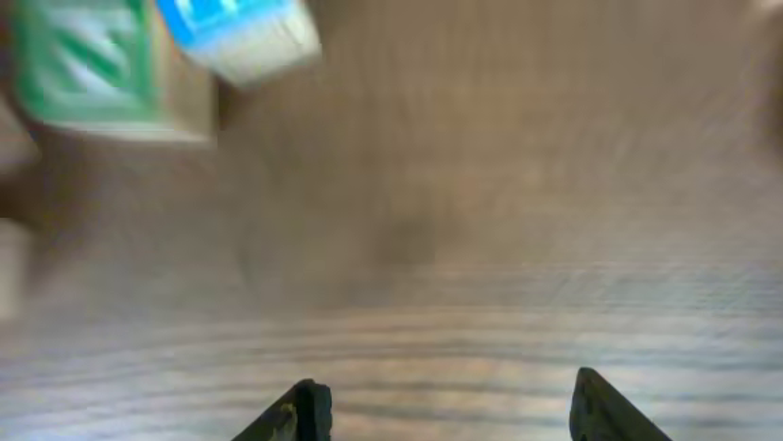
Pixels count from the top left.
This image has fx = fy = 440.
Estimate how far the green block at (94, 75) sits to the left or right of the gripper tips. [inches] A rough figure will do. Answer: About 3 in to the left, I think.
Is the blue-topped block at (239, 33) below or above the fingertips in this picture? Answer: The blue-topped block at (239, 33) appears above the fingertips in the picture.
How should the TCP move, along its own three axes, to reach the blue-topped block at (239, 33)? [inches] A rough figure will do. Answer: Move 2 in to the left, 3 in up and 2 in forward.
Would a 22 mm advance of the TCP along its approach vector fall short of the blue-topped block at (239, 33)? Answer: yes
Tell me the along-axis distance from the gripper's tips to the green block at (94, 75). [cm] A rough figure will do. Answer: Roughly 4 cm ahead of the tips.
